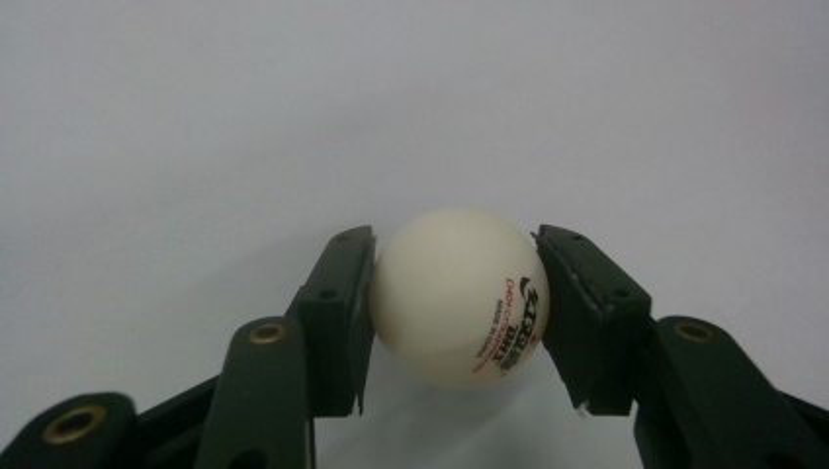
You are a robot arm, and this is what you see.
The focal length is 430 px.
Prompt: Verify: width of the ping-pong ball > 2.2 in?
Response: No.

